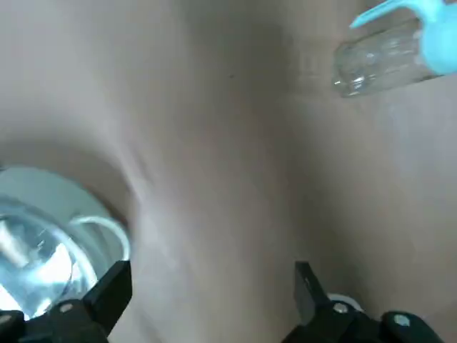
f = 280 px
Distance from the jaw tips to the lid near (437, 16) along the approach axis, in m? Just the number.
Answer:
0.132
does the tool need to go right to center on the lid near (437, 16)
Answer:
Yep
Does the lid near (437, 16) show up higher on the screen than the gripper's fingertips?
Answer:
Yep
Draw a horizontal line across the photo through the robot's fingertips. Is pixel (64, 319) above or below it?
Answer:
Below
